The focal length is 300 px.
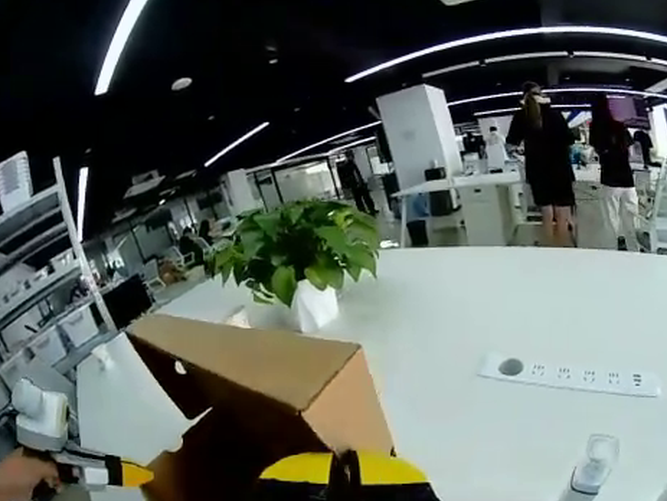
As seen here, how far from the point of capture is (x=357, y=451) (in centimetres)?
9.5

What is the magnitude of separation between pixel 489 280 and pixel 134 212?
6.509 metres

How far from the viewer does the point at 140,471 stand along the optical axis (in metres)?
0.237

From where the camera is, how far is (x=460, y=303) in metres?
0.620

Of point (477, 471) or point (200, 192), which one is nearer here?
point (477, 471)

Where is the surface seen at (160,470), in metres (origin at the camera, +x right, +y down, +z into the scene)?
(-0.224, 0.259, 0.260)

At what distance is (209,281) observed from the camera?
1.651 meters

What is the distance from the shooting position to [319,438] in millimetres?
90

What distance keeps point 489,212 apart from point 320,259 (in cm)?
275.1

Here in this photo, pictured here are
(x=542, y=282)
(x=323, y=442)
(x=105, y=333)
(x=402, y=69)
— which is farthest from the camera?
(x=402, y=69)

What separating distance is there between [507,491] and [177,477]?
39.5cm

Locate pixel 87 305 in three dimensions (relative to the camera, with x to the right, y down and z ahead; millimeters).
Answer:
(-1736, 285, 1601)

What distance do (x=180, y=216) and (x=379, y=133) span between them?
4393 millimetres

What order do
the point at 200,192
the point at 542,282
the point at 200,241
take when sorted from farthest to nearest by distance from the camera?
the point at 200,192 > the point at 200,241 > the point at 542,282

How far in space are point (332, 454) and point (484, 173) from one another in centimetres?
515.9

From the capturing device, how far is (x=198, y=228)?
5.913 meters

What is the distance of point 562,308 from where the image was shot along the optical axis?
46.8cm

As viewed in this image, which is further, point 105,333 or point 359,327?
point 105,333

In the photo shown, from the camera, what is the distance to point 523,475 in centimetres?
20.7

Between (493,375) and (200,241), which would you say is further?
(200,241)

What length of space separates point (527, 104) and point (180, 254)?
584.7cm

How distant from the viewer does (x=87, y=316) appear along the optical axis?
1.589 metres

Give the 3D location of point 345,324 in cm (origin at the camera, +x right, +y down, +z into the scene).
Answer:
(2.6, 16.8, 67.6)
